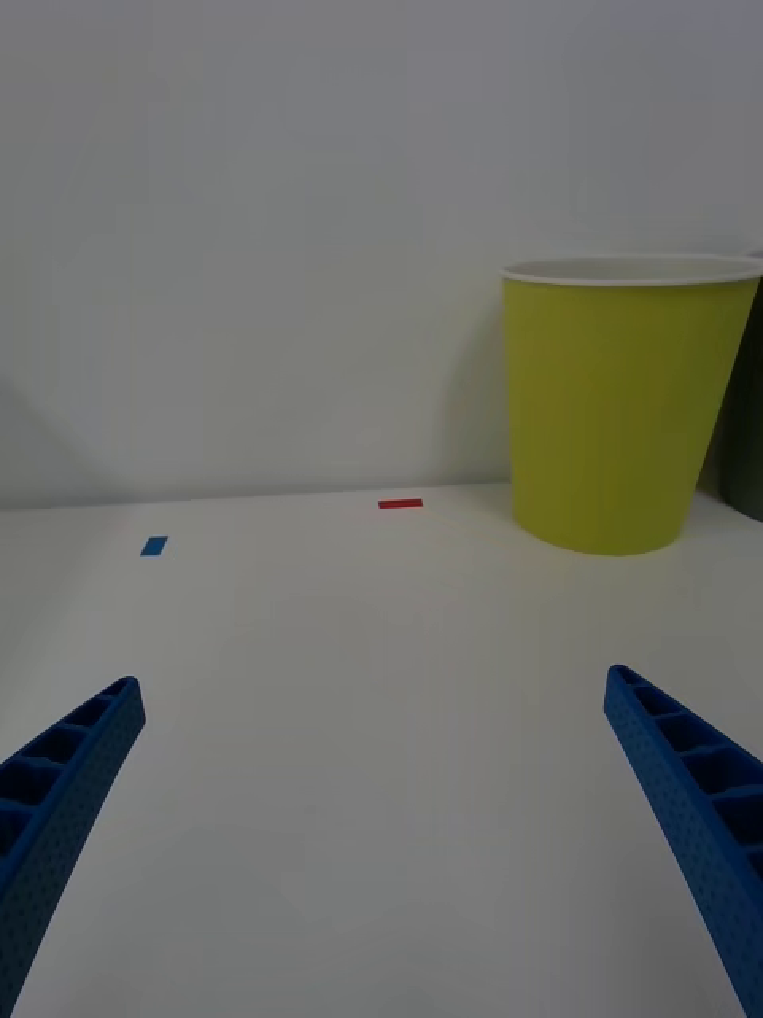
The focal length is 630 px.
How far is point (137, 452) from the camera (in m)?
0.655
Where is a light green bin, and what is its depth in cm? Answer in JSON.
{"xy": [625, 406], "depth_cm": 45.5}
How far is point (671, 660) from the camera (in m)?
0.399
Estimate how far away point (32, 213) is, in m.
0.554
